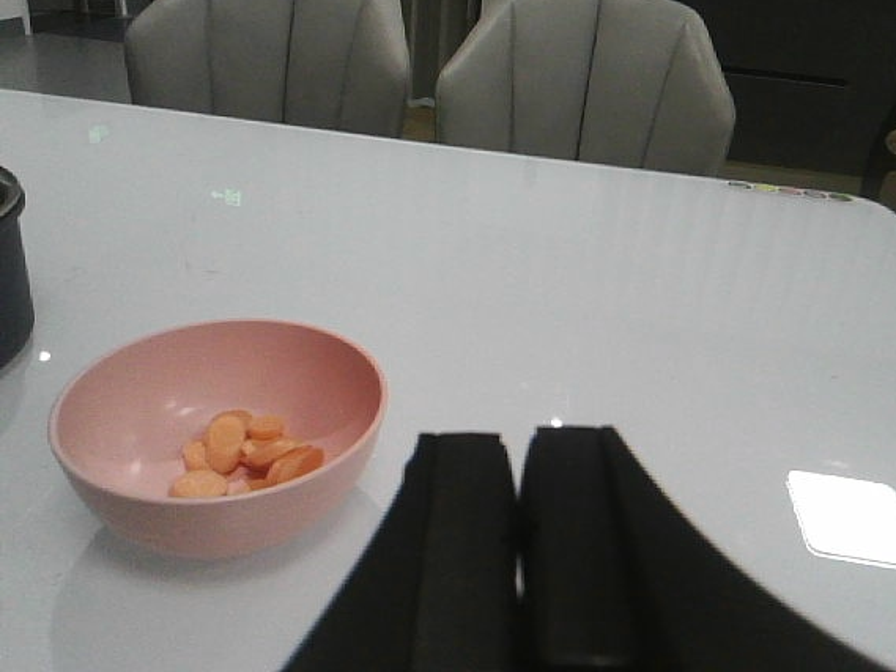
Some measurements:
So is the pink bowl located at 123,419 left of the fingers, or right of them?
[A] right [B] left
[B]
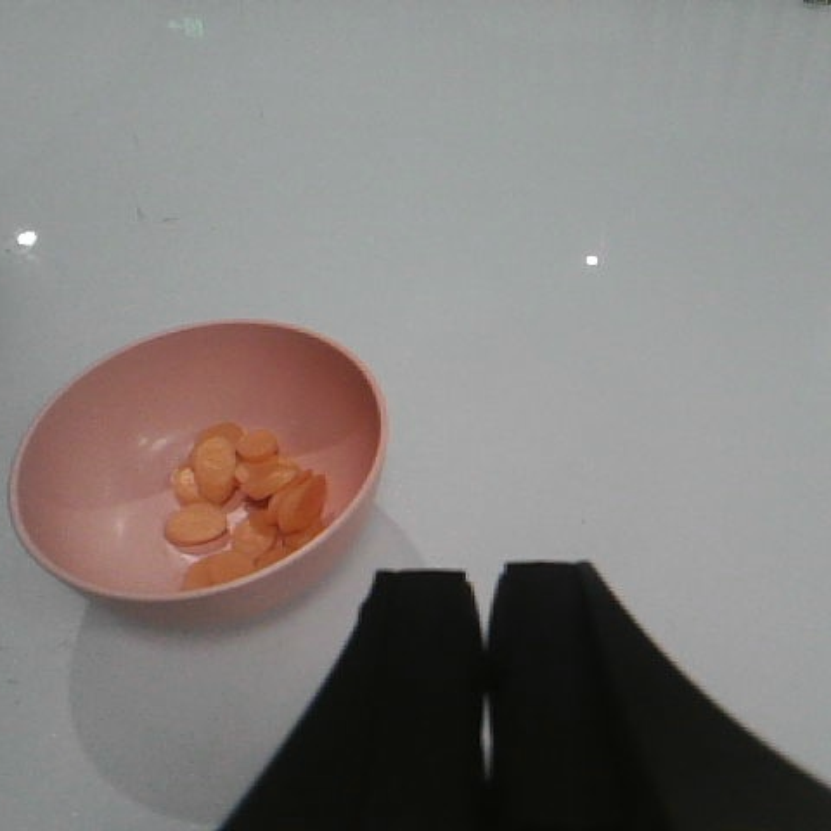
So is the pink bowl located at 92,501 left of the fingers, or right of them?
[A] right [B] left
[B]
